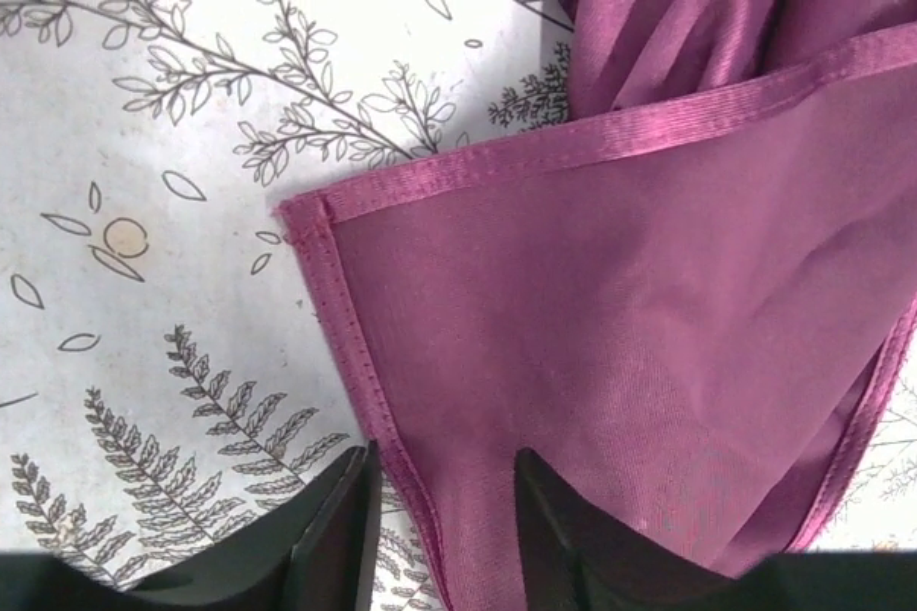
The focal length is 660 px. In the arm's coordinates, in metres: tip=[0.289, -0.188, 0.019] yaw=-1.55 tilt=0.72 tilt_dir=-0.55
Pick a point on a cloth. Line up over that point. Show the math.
Cloth: at (589, 319)
Where the gripper would land: (435, 448)
Error right in the picture ≈ 0.034 m
Error up in the picture ≈ 0.029 m
Picture right, in the arm's axes = (cos(yaw), sin(yaw)) = (cos(-1.55), sin(-1.55)) = (0.021, -1.000)
Picture up, in the arm's axes = (-sin(yaw), cos(yaw)) = (1.000, 0.021)
Move = error right · picture right + error up · picture up = 0.034 · (0.021, -1.000) + 0.029 · (1.000, 0.021) = (0.030, -0.033) m
New position = tip + move = (0.289, -0.188) + (0.030, -0.033) = (0.319, -0.221) m
Distance to move = √(0.030² + (-0.033)²) = 0.045 m
Already lined up (within 0.02 m)? 0.045 ≥ 0.02, so no
